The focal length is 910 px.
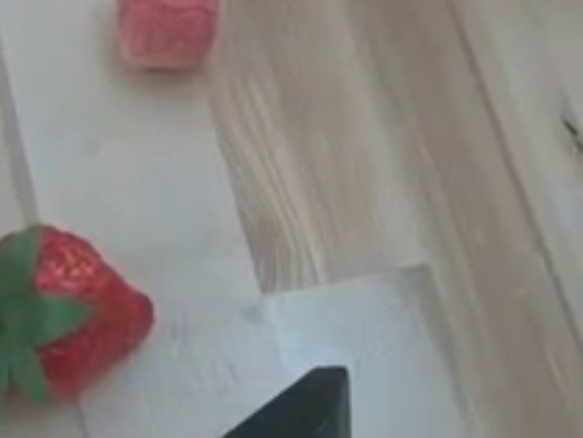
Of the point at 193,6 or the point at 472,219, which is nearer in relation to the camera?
the point at 193,6

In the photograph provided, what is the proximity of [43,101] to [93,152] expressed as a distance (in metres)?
0.02

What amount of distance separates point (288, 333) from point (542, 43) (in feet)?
0.40

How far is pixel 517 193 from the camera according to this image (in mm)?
242

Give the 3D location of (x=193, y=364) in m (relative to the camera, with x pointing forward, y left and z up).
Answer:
(0.203, 0.021, -0.032)

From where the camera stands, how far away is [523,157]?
0.811ft

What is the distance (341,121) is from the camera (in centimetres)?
23.7

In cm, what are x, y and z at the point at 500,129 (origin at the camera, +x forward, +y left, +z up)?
(24.9, -5.9, 2.5)

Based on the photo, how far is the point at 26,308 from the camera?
6.72 inches

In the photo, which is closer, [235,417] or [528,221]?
[235,417]

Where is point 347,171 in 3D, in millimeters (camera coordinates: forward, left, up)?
(232, -15, 12)

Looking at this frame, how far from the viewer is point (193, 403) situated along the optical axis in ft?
0.66

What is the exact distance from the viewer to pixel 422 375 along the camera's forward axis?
0.704ft

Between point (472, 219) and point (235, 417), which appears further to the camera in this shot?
point (472, 219)

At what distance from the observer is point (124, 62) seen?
22.8 cm

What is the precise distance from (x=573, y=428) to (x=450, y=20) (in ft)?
0.39

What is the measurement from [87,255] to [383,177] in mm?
84

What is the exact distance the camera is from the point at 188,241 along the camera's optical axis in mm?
214

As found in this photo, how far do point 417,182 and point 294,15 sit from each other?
0.183 ft

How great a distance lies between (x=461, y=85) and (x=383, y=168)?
0.125ft

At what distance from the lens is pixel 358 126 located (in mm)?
238

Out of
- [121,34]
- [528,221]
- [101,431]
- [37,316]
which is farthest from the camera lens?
[528,221]

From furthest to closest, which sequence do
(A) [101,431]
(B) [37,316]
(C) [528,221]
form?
1. (C) [528,221]
2. (A) [101,431]
3. (B) [37,316]
